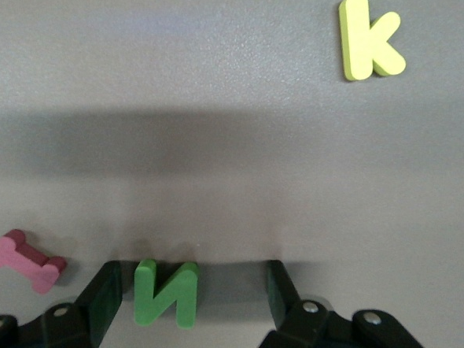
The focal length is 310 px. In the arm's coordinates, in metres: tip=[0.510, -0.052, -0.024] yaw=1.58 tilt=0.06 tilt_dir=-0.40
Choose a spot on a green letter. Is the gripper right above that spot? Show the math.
Green letter: at (179, 288)
Where the gripper would land: (193, 271)
Error right in the picture: about -0.005 m
Error up in the picture: about 0.005 m (as if seen from straight overhead; perspective puts the point's pixel below the landing spot)
Picture right, in the arm's axes = (cos(yaw), sin(yaw)) = (cos(1.58), sin(1.58)) = (-0.009, 1.000)
Picture up, in the arm's axes = (-sin(yaw), cos(yaw)) = (-1.000, -0.009)
Move = error right * picture right + error up * picture up = -0.005 * (-0.009, 1.000) + 0.005 * (-1.000, -0.009) = (-0.005, -0.005) m
New position = tip + move = (0.510, -0.052) + (-0.005, -0.005) = (0.505, -0.057) m
Distance to move = sqrt((-0.005)^2 + (-0.005)^2) = 0.007 m
Lined up (within 0.02 m)? 0.007 < 0.02, so yes
